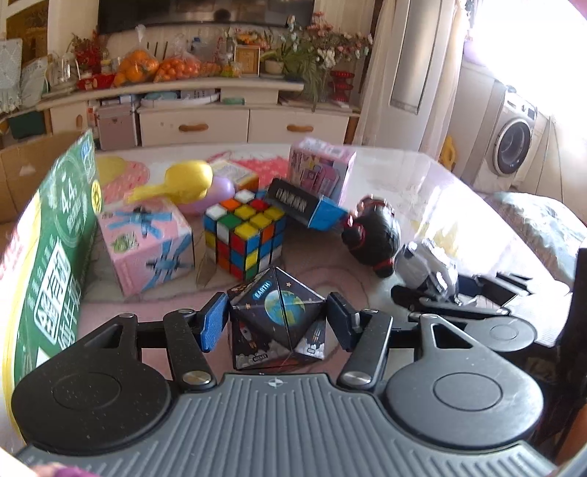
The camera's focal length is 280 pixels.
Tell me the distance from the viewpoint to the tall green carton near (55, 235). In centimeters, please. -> approx. 14.5 centimeters
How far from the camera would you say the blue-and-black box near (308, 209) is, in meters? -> approx. 0.192 meters
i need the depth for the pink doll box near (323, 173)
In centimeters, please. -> approx. 26.6 centimeters
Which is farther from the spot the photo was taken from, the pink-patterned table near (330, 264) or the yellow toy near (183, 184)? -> the pink-patterned table
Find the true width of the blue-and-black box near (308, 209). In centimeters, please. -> approx. 2.2 centimeters
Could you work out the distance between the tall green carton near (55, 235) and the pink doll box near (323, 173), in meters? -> approx. 0.242 meters
